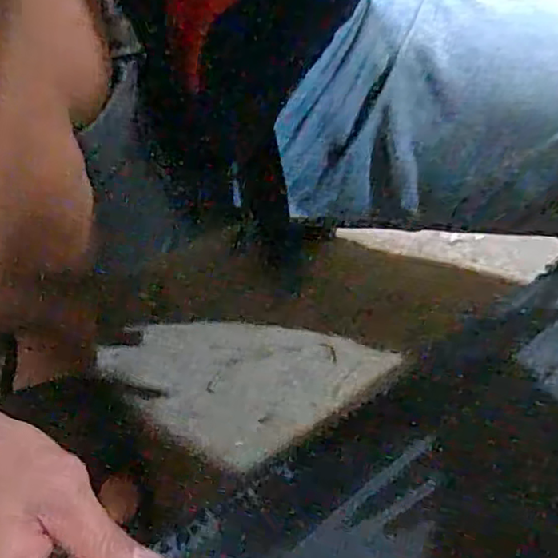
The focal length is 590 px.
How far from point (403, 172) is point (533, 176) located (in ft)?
0.269

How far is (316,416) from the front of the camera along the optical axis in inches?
20.15

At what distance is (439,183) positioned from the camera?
48.1 cm

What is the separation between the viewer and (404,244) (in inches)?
28.33

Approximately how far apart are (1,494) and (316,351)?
0.392 metres

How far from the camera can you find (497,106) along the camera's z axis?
0.455 meters

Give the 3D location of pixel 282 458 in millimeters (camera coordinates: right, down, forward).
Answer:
(1, 150, 478)

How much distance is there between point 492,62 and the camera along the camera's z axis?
0.456 metres

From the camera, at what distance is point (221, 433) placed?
499 millimetres

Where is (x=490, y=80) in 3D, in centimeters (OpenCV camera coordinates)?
(12.6, -11.7, 45.6)

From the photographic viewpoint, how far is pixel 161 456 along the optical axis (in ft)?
1.576

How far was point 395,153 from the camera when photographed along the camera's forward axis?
18.59 inches

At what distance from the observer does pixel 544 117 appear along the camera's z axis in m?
0.449

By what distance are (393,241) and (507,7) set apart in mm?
291

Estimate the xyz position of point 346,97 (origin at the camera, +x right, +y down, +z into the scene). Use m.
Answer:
(0.038, -0.116, 0.463)
